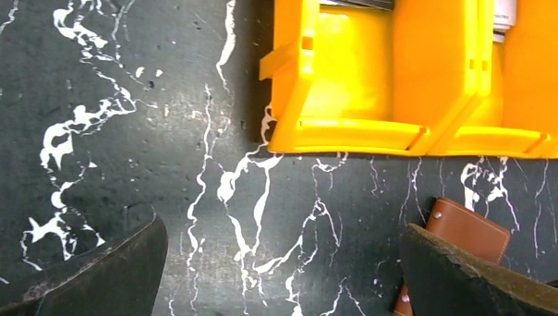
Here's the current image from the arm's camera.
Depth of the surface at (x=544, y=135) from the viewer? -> The distance from the camera to the surface at (x=544, y=135) comes out to 12.5 in.
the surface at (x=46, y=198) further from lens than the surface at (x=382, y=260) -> No.
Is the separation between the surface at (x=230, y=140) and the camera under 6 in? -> No.
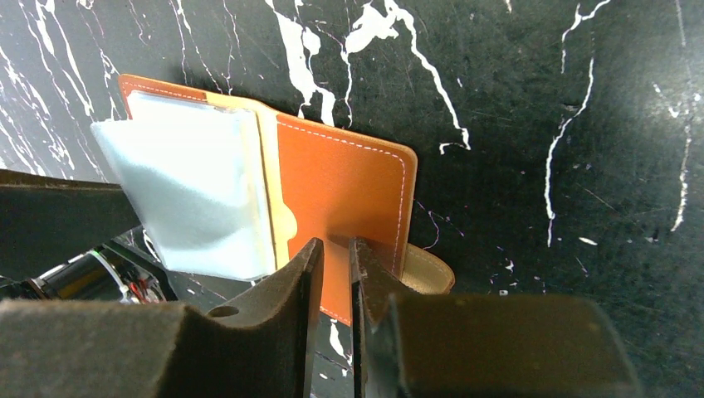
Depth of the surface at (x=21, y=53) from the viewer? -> The distance from the camera to the surface at (x=21, y=53) comes out to 10.8 in.
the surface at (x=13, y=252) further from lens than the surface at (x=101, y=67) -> No.
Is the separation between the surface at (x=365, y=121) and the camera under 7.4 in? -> Yes.
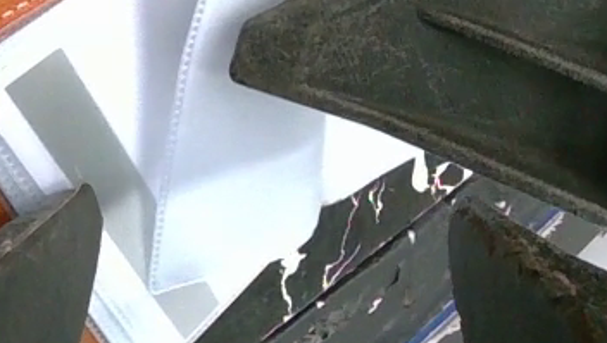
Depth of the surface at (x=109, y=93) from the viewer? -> The distance from the camera to the surface at (x=109, y=93) comes out to 5.7 in.
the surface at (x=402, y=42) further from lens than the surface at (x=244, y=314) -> No.
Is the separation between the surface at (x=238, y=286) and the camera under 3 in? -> No.
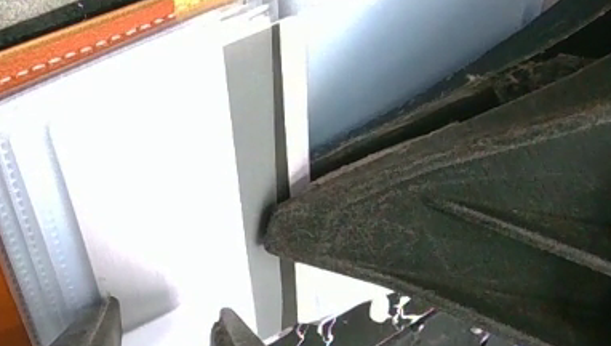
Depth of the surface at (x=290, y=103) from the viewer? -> The distance from the camera to the surface at (x=290, y=103) comes out to 5.7 in.
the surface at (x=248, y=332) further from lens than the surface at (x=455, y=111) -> No.
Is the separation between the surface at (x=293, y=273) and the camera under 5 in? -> No.
